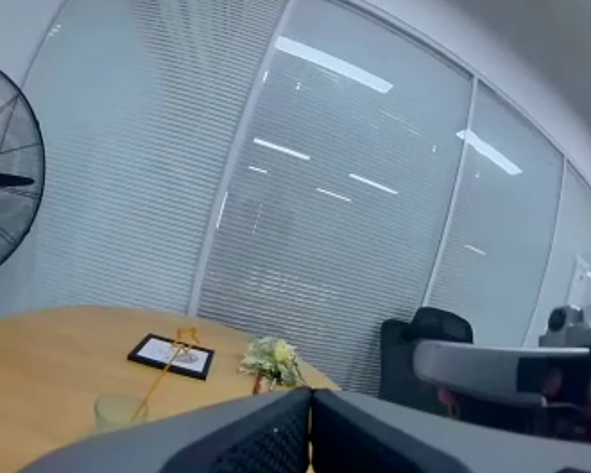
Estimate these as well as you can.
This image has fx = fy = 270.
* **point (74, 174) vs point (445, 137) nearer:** Point (74, 174).
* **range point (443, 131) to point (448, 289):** 838 mm.
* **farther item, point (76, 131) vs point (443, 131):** Point (443, 131).
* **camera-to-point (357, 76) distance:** 1180 mm.
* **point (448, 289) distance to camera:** 1304 mm.
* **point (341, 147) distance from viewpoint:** 1175 mm.
